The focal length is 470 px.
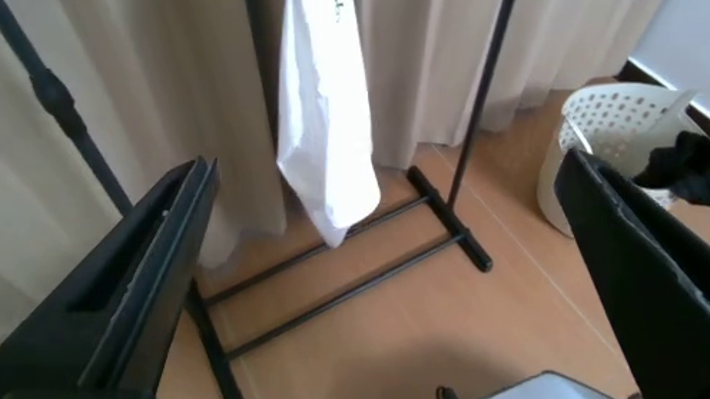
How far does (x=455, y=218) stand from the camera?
1397mm

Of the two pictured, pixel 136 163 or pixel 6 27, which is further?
pixel 136 163

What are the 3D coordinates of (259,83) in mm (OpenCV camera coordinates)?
(-185, -227, 908)

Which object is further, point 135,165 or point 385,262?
point 385,262

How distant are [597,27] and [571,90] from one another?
0.315 meters

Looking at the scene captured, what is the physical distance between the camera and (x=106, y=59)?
2.442 feet

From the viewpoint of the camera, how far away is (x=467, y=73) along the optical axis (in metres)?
1.310

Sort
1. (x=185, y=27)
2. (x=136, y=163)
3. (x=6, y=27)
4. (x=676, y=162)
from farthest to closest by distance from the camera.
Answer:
(x=676, y=162)
(x=136, y=163)
(x=185, y=27)
(x=6, y=27)

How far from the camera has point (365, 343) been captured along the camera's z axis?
4.027 ft

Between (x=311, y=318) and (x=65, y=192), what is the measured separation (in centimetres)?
65.8

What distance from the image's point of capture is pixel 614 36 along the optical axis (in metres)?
1.609

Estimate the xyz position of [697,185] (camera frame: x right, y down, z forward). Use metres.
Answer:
(0.802, -0.034, 1.089)

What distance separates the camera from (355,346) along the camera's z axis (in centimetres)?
122.3

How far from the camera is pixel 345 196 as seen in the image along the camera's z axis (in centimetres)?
58.6

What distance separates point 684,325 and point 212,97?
0.930m

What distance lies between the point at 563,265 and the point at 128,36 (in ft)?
4.012

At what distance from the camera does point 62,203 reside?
943 mm

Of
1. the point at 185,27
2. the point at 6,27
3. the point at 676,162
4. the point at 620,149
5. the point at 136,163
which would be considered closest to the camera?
the point at 6,27

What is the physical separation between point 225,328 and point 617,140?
1289 mm

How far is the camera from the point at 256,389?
116.7 centimetres

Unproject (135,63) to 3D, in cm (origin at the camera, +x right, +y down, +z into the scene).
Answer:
(-34.9, -21.7, 73.6)

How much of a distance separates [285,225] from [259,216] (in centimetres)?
8.4
